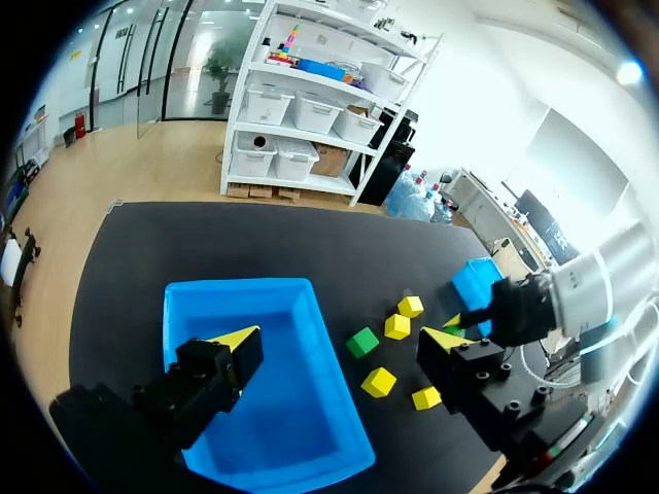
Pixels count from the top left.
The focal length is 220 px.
Point (176, 168) closer than point (352, 378)? Write 1 for yes and 0 for no. 0
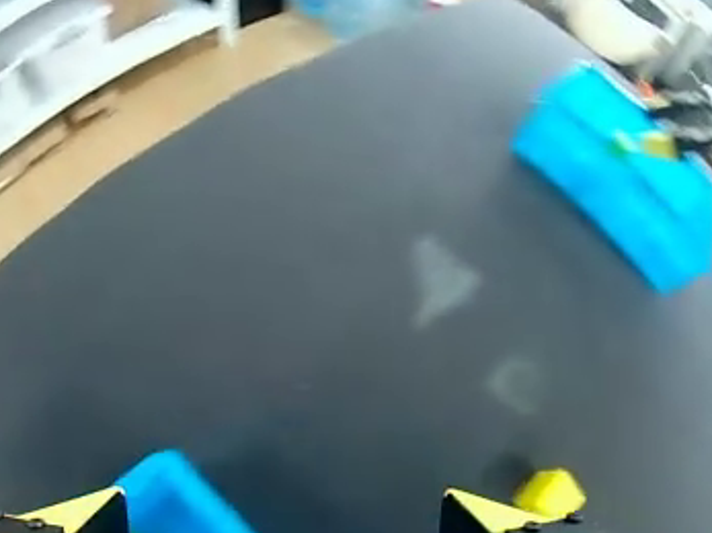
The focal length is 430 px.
Point (202, 370) closer than point (503, 162)? Write 1 for yes and 0 for no. 1
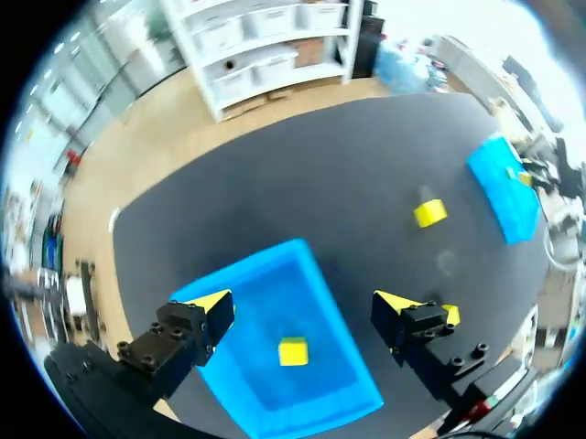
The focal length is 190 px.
Point (233, 202) closer than point (196, 138)? Write 1 for yes and 0 for no. 1
